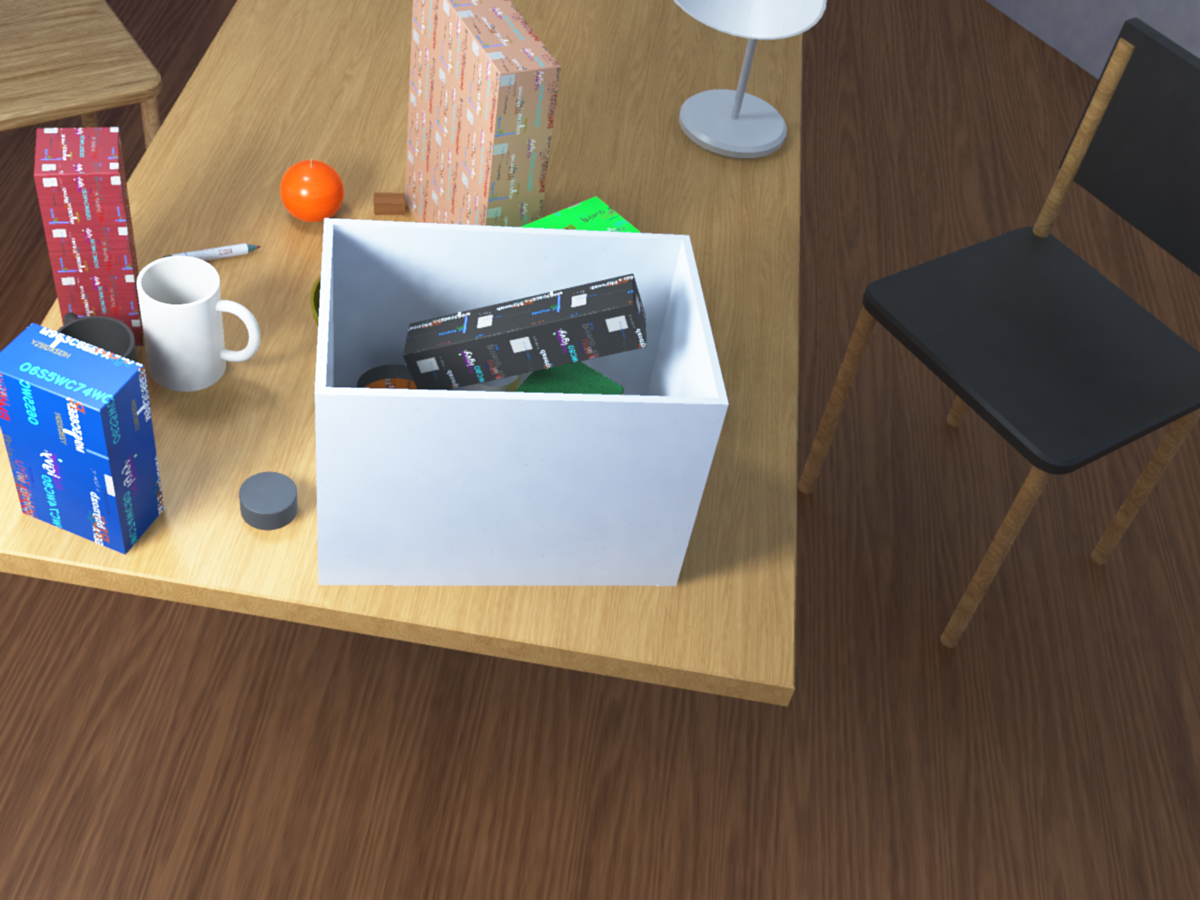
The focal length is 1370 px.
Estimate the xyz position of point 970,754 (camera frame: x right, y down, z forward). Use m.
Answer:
(0.576, 0.474, 2.130)

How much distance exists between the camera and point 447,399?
98.1cm

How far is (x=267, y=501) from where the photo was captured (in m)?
1.146

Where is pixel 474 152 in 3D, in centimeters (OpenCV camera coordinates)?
(-11.6, -27.4, 126.2)

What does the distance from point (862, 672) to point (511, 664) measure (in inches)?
22.34

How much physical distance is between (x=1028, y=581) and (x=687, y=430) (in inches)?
60.81

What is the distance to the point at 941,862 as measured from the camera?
6.545ft

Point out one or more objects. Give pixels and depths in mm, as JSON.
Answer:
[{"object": "block", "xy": [389, 203], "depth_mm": 1455}, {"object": "box", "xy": [526, 334], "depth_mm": 1075}]

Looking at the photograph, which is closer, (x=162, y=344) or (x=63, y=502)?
(x=63, y=502)

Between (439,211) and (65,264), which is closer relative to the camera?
(65,264)

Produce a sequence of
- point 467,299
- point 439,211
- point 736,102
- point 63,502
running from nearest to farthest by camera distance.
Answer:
point 63,502, point 467,299, point 439,211, point 736,102

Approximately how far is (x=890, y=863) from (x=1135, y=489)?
79.4 cm

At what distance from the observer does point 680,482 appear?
3.524 feet

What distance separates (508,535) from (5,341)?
169.7 cm

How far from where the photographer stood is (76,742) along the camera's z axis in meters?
1.937

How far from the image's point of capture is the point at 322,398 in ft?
3.175

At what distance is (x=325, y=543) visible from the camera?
108.4 cm

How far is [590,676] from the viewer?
2.133m
